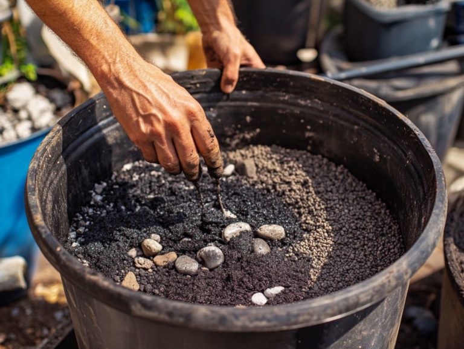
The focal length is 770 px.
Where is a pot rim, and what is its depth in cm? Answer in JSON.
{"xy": [225, 313], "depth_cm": 74.8}
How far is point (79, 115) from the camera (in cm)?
101.9
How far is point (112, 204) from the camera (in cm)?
106.5
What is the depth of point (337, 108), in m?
1.09
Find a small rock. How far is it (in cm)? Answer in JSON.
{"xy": [211, 256], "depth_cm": 95.7}
